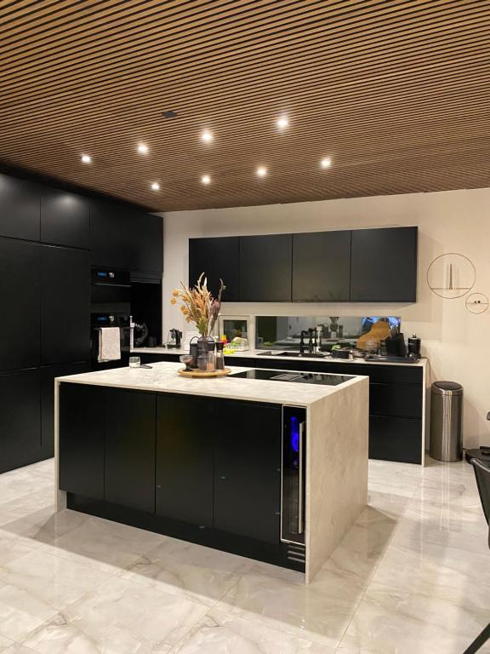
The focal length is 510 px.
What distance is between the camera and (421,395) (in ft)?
16.0

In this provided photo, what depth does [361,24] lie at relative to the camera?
7.51ft

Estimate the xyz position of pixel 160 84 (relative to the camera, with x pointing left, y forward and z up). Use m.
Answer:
(0.48, 2.90, 1.38)

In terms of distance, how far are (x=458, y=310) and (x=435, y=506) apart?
2290 mm

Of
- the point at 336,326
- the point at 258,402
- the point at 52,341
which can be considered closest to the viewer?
the point at 258,402

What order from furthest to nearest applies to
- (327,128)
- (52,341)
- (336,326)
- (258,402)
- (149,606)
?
(336,326), (52,341), (327,128), (258,402), (149,606)

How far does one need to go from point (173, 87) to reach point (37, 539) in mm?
2838

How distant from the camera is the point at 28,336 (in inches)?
185

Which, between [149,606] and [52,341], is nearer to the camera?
[149,606]

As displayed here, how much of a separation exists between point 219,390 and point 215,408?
109 mm

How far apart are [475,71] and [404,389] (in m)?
2.98

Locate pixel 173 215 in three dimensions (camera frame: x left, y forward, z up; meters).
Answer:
(0.94, 6.66, 1.46)

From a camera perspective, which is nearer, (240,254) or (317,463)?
(317,463)

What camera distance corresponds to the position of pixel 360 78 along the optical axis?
9.19ft

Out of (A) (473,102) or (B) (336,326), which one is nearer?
(A) (473,102)

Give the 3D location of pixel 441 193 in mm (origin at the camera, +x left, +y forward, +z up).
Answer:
(-2055, 5332, 1395)

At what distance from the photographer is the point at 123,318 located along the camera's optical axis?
236 inches

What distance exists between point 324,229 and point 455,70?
10.5 ft

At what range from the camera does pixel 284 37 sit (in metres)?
2.41

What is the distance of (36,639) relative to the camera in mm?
2172

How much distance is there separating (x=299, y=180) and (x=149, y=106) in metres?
2.14

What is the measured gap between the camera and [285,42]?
2.45m

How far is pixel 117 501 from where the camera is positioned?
3334mm
